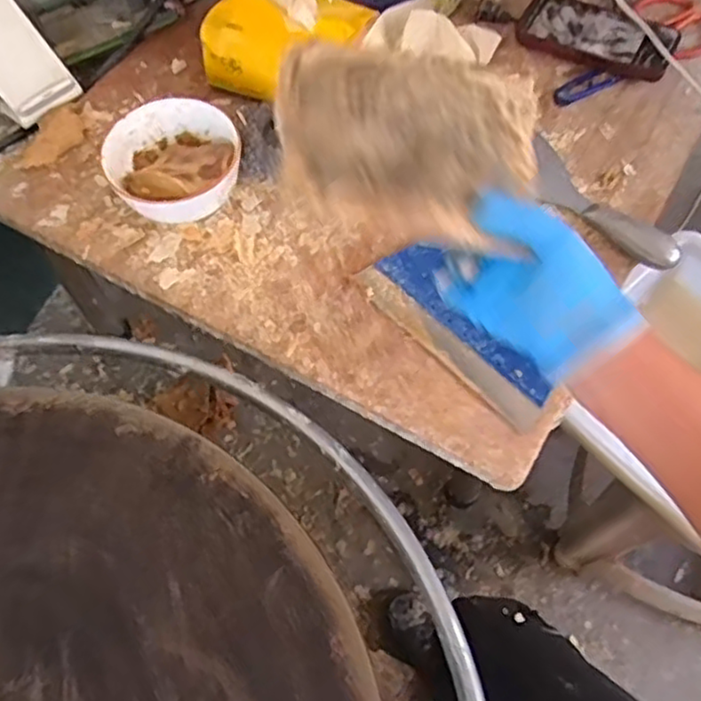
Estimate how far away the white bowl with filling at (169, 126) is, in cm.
62.1
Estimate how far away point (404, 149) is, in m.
0.411
